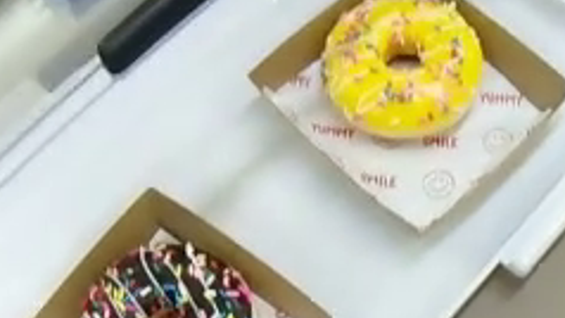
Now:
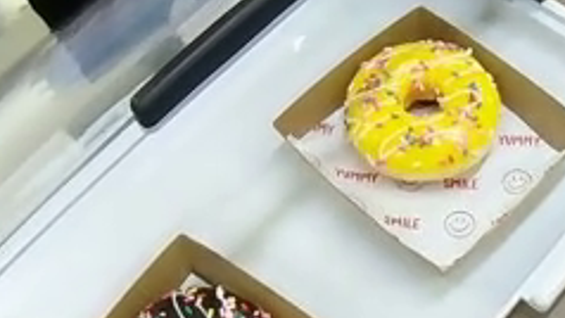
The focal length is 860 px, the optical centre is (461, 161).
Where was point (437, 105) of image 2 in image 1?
[418, 60]
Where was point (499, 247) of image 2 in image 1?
[478, 209]
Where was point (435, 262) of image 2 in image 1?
[412, 222]
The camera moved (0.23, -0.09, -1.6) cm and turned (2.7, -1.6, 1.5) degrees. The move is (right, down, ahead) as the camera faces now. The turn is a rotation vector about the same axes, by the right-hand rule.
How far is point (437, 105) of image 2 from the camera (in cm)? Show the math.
In image 1: (418, 60)
Lens distortion: small
With the camera's turn undone = (418, 60) rotated by (-2.7, 1.6, -1.5) degrees = (440, 102)
Parallax in x = 440 − 437 = 3 px, too small to triangulate
Depth ≈ 52.2 cm
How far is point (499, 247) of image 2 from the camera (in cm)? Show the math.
In image 1: (478, 209)
Lens distortion: small
With the camera's turn undone = (478, 209) rotated by (-2.7, 1.6, -1.5) degrees = (504, 249)
Parallax in x = 504 − 499 = 5 px, too small to triangulate
Depth ≈ 49.0 cm
